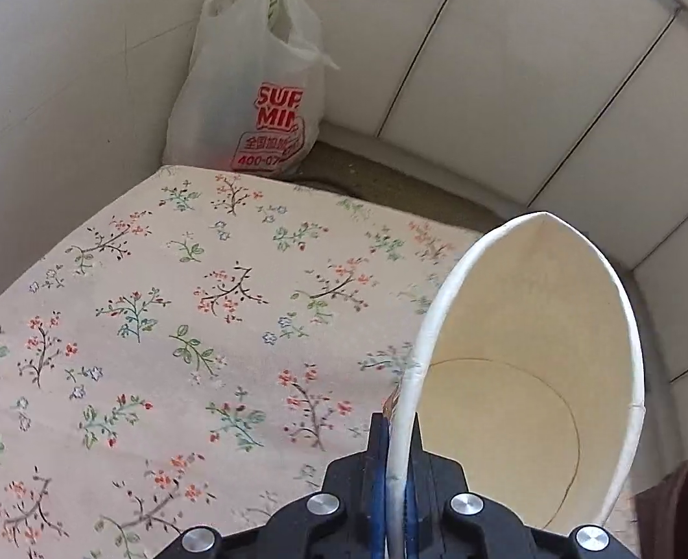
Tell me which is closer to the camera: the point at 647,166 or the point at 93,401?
the point at 93,401

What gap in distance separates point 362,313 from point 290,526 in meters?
0.265

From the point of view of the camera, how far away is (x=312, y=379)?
0.911 ft

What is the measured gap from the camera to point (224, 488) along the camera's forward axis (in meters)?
0.211

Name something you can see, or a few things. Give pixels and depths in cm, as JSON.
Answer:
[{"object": "paper cup", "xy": [532, 379], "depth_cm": 14.5}]

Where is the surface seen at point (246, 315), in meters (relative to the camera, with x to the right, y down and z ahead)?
(-0.074, 0.026, 0.295)

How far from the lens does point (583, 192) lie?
849 millimetres

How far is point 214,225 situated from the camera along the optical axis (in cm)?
34.3

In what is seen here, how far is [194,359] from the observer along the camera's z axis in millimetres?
261

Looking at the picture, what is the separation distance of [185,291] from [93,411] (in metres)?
0.116

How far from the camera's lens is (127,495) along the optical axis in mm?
189

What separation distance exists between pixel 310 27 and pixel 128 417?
70.4cm

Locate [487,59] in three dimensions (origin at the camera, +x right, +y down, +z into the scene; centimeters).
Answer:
(27.4, -46.2, 69.3)

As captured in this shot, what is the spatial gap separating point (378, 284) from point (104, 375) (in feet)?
0.779

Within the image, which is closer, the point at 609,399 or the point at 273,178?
the point at 609,399

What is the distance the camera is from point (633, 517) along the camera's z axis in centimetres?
26.3

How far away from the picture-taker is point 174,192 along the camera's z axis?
0.357 meters
